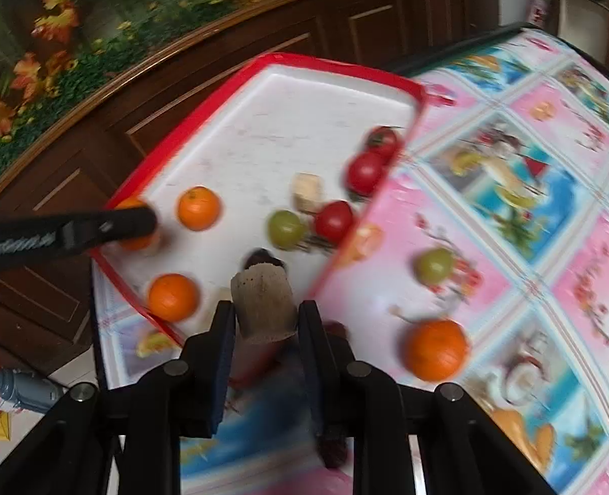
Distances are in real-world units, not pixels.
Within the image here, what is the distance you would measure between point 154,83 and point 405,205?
2.606 ft

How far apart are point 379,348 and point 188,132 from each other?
257 millimetres

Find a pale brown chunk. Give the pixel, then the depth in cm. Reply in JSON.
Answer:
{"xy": [263, 310], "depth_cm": 11.5}

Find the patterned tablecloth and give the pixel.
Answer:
[570, 202]

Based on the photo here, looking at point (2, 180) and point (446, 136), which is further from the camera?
point (2, 180)

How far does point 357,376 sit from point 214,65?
0.92 m

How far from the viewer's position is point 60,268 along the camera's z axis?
2.832ft

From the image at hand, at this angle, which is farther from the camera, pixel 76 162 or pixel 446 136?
pixel 76 162

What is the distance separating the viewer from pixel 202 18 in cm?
67.2

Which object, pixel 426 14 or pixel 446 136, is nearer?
pixel 446 136

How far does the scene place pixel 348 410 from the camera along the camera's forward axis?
0.07 metres

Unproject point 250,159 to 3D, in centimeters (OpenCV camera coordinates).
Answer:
(-4.7, -8.0, 26.8)

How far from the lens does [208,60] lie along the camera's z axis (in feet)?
2.42

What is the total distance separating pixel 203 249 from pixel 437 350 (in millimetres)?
177

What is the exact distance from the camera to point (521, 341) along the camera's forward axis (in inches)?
6.09

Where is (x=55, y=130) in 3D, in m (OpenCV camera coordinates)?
(-0.665, -0.316, 0.594)

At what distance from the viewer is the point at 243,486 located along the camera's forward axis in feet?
0.46

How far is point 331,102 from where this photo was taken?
289 mm

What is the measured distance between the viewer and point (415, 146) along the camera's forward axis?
9.80 inches
